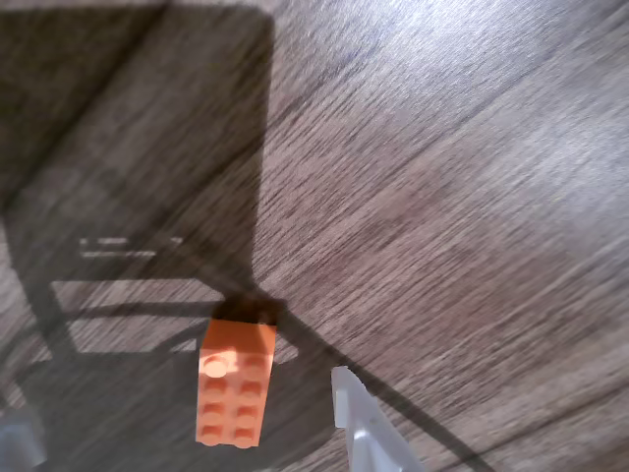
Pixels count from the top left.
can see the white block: no
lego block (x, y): (x=236, y=384)
